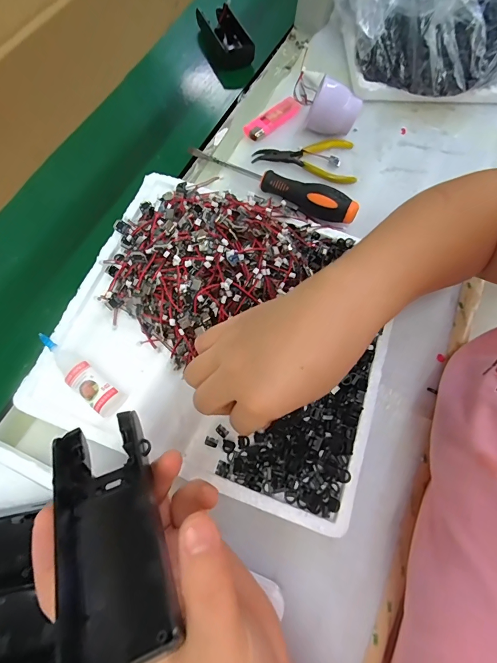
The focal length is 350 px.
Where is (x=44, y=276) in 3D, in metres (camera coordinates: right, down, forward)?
(-0.442, -0.122, 0.750)

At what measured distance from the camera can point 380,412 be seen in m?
0.321

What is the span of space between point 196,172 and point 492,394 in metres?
0.344

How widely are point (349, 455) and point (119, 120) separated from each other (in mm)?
808

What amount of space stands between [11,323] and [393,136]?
2.427 ft

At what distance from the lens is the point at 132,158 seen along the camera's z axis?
31.09 inches

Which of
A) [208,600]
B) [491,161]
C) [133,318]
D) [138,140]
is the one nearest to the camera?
[208,600]

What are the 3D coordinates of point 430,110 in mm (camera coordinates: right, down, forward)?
(231, -283, 432)

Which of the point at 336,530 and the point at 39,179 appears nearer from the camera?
the point at 336,530

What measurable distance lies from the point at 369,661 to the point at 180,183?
417 millimetres

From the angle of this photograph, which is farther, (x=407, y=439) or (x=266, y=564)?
(x=407, y=439)

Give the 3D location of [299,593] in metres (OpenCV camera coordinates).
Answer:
(0.037, 0.190, 0.277)

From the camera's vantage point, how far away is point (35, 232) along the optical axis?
2.360 ft

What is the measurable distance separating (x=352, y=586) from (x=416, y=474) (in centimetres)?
9.8

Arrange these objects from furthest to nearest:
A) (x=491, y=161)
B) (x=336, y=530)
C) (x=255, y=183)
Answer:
(x=491, y=161)
(x=255, y=183)
(x=336, y=530)

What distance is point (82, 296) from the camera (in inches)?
12.37

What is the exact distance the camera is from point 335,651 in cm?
27.0

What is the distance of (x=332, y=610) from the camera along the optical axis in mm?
276

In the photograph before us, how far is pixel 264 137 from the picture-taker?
39.7cm

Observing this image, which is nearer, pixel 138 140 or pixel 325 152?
pixel 325 152

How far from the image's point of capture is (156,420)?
29.1 cm

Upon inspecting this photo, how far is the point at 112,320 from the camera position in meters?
0.311

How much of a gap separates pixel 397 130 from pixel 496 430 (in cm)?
36.9
